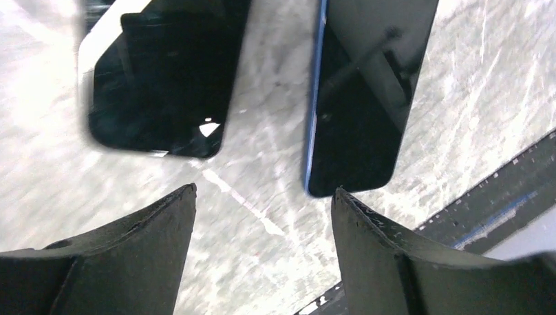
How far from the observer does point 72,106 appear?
0.482 ft

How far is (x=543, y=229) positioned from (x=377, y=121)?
313 mm

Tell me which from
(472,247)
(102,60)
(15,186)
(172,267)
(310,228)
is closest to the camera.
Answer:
(172,267)

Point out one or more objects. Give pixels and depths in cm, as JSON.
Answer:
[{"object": "phone", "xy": [363, 93], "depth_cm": 18.2}]

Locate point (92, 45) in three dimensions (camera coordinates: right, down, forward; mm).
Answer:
(-85, -51, 134)

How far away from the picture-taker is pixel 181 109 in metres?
0.16

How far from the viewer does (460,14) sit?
18.1cm

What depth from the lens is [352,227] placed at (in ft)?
0.36

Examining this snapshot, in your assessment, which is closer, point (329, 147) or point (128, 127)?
point (128, 127)

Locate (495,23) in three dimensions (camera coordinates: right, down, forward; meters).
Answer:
(0.142, -0.087, 0.192)

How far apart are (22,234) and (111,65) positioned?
0.12 m

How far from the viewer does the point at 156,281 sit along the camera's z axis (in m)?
0.10

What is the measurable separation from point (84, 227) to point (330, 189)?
0.531 feet

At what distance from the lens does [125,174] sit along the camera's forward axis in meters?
0.17

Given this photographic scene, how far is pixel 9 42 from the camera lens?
12.7 centimetres

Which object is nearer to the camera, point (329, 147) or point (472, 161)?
point (329, 147)

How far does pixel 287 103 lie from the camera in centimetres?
17.9

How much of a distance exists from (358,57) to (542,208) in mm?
310
